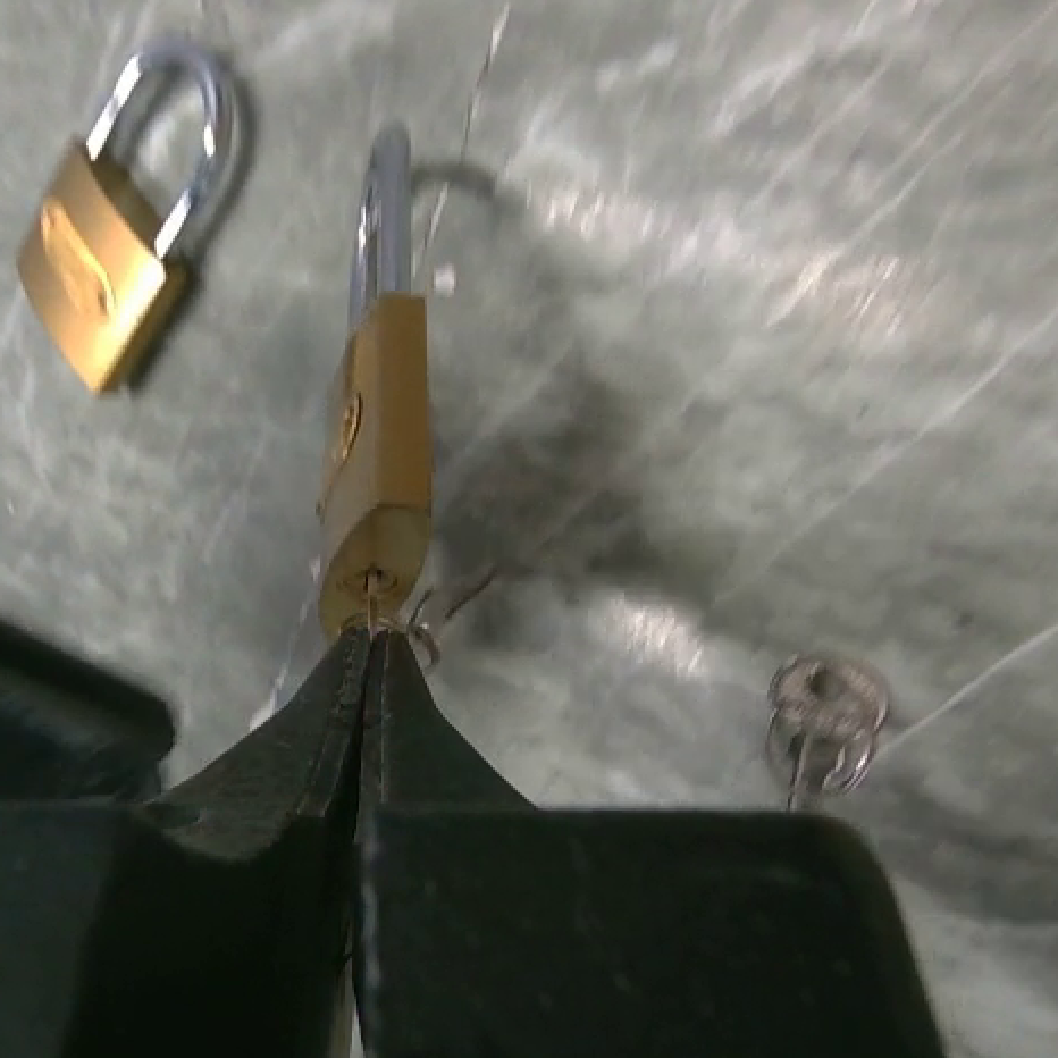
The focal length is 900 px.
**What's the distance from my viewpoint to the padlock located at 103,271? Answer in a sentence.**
The distance from the camera to the padlock located at 103,271 is 27.1cm.

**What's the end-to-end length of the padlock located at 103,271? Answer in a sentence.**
Taking its longest dimension, the padlock located at 103,271 measures about 10.1cm.

